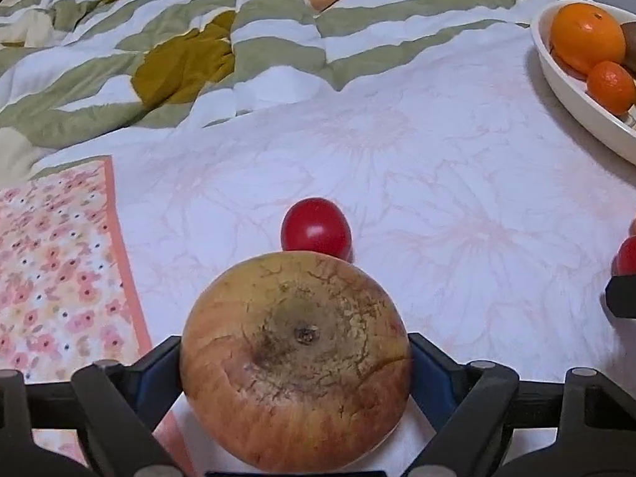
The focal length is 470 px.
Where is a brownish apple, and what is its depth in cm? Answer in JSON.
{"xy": [294, 354], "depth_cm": 11.7}
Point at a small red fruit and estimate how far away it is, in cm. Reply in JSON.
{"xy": [316, 224], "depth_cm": 19.2}
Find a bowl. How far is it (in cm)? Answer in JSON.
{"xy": [620, 134], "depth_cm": 20.5}
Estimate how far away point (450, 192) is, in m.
0.223
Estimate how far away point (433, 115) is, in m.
0.257
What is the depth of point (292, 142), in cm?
25.3
